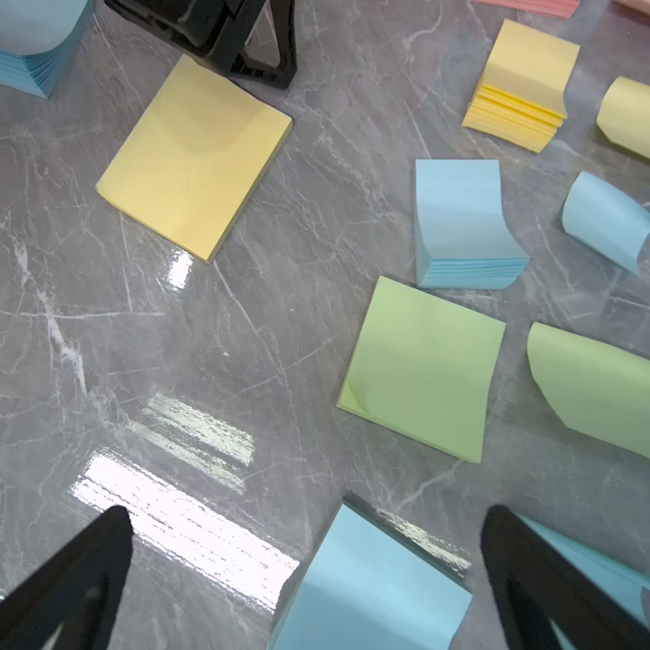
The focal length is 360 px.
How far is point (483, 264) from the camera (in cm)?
19.5
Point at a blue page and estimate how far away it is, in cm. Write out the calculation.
Pixel: (609, 222)
Opposite edges: (568, 196), (643, 242)
Size in pixels = sqrt((643 - 568)^2 + (242 - 196)^2) = 88 px
Real size ≈ 5.2 cm
Distance from the camera = focal length * real size / size in pixels = 360 * 5.2 / 88 = 21.3 cm
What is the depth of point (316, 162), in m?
0.240
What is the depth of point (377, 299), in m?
0.213
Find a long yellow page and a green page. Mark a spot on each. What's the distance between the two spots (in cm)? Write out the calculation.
Long yellow page: at (183, 174), depth ≈ 22.9 cm
Green page: at (417, 382), depth ≈ 20.1 cm
Offset across the image ≈ 18.2 cm
Depth offset = 22.9 - 20.1 = 2.8 cm
Total distance = sqrt(offset across the image^2 + depth offset^2) = sqrt(18.2^2 + 2.8^2) = 18.4 cm
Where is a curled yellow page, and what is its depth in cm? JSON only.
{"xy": [641, 118], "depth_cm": 23.4}
